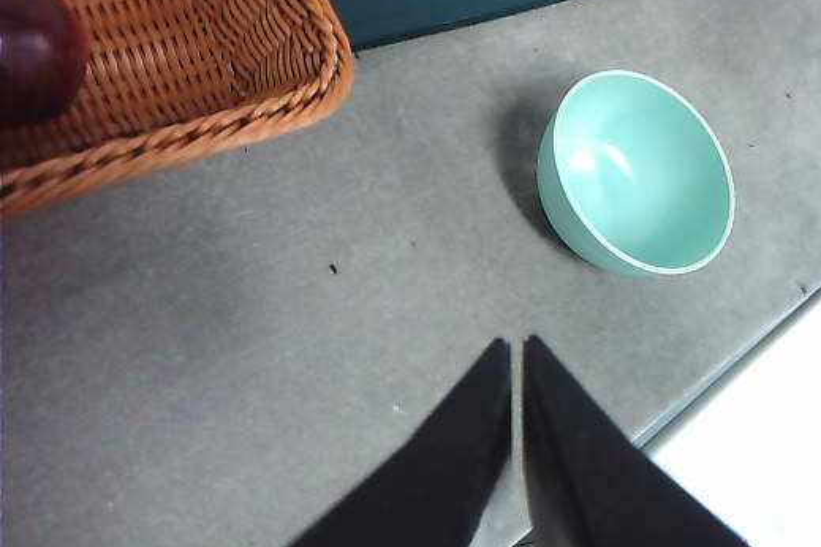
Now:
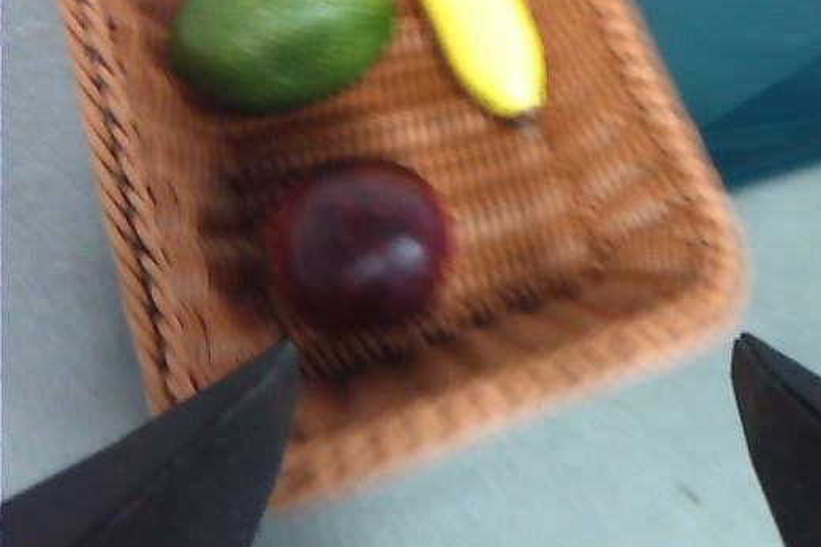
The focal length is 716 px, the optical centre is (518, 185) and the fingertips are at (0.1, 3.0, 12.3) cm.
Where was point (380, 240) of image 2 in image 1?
[1, 30]
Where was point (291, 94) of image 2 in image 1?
out of view
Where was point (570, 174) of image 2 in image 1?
[210, 17]
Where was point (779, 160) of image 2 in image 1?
[416, 23]
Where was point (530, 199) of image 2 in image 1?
[175, 39]
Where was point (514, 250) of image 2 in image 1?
[162, 80]
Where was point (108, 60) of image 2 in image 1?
out of view
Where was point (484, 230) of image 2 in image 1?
[130, 62]
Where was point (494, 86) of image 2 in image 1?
out of view
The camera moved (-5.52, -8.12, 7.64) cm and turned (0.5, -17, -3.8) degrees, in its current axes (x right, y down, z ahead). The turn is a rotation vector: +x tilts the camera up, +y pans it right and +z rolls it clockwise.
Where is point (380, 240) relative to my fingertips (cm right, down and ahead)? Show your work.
Same point in image 1: (1, 30)
Lens distortion: small
Without the rotation = (1, 30) rotated by (-0.5, 17, 3.8) degrees = (283, 35)
Disparity in y = 35 - 240 = -205 px
Pixels from centre = 35 - 185 = -150 px
Depth = (focal length * move down - pixels from centre * move ahead) / disparity = (716 * (-8.12) - (-150) * 7.64) / (-205) = (-5813.92 - (-1146)) / (-205) = -4667.92 / (-205) = 22.8 cm
Right of the camera = (x - centre x) * depth / focal length = (380 - 518) * 22.8 / 716 = -4.4 cm
Down from the camera = (y - centre y) * depth / focal length = (240 - 185) * 22.8 / 716 = 1.8 cm
Offset = (right, down, depth) - fingertips = (-4.4, 1.8, 22.8) - (0.1, 3.0, 12.3) = (-4.5, -1.2, 10.5) cm
Is that point where the fingertips would close? no
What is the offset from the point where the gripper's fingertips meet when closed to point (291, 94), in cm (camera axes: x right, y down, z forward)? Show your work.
Same point in image 1: out of view, so can't triangulate
Depth by eye ≈ 26.5 cm
Right of the camera = (x - centre x) * depth / focal length = (291 - 518) * 26.5 / 716 = -8.4 cm
Down from the camera = (y - centre y) * depth / focal length = (94 - 185) * 26.5 / 716 = -3.4 cm
Offset = (right, down, depth) - fingertips = (-8.4, -3.4, 26.5) - (0.1, 3.0, 12.3) = (-8.5, -6.4, 14.2) cm
Is that point where the fingertips would close? no
